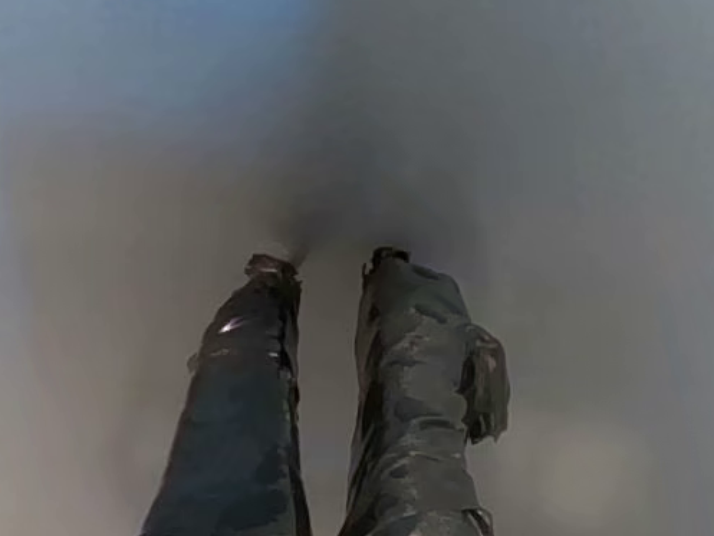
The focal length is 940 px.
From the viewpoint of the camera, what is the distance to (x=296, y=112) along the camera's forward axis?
118 millimetres

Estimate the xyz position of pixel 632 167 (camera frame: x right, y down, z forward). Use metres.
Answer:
(0.033, -0.012, 0.124)

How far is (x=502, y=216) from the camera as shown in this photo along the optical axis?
128 millimetres

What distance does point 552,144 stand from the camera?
0.401 feet

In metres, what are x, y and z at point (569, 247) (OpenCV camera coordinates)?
(0.028, -0.002, 0.132)

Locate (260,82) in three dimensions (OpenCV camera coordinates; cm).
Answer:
(-1.2, -2.2, 11.5)

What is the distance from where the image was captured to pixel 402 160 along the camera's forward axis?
0.402 feet

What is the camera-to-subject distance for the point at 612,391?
149 mm

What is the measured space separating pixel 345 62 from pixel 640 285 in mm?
53

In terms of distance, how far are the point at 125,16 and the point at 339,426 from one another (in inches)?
3.01

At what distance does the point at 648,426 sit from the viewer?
0.15 meters

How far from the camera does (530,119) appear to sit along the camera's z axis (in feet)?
0.39

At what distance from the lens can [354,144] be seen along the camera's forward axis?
12.1 centimetres

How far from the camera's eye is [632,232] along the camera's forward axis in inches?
5.15

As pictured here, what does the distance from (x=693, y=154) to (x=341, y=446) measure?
0.233 ft

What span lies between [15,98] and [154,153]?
19 millimetres

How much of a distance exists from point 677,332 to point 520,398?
0.078ft
